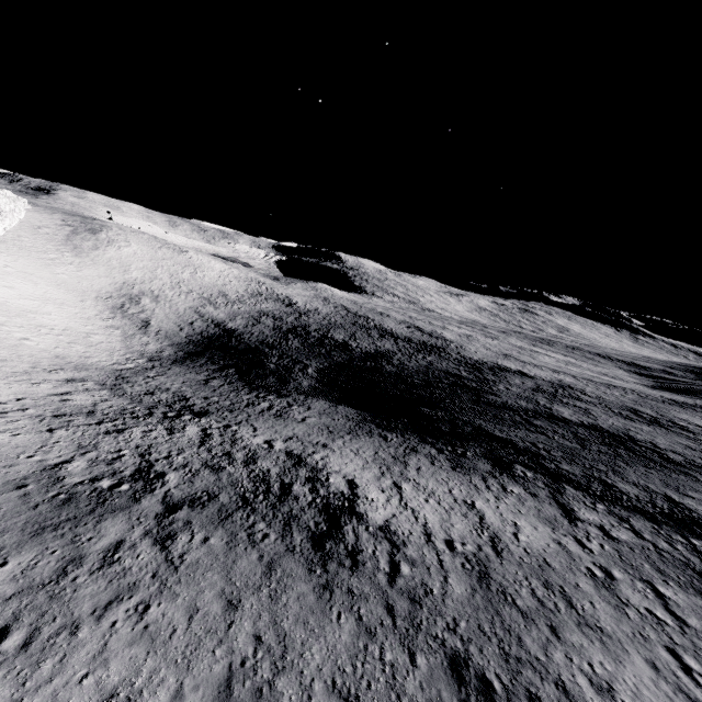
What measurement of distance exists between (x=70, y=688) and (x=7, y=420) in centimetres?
2004

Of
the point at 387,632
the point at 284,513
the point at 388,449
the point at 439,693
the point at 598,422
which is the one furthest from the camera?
the point at 598,422

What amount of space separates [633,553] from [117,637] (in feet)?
68.4

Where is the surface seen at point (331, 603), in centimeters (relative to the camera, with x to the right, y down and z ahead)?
(-60, 786, 1091)

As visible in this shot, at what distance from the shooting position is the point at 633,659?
1064 cm

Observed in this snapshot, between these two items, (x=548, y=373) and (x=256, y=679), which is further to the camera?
(x=548, y=373)

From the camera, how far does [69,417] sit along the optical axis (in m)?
23.9

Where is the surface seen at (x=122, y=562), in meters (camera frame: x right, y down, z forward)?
(-7.27, 6.71, 11.16)

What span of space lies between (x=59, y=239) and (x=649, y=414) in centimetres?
11058

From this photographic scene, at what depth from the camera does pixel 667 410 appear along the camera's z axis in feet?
173

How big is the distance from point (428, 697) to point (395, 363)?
54730mm

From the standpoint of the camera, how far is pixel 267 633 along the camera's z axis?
951 cm

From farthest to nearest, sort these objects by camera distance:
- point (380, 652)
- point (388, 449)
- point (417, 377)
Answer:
point (417, 377)
point (388, 449)
point (380, 652)

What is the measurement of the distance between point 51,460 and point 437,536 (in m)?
18.7

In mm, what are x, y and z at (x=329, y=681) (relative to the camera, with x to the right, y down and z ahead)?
(-517, 7987, 8477)

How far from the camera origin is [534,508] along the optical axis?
19891 mm

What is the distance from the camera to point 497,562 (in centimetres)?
1445

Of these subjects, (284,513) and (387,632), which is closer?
(387,632)

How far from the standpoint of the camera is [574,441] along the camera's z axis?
33.3 meters

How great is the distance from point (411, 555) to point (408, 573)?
1.14m

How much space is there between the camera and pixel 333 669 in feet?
28.9

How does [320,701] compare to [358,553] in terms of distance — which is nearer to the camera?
[320,701]

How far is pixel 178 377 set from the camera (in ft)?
147
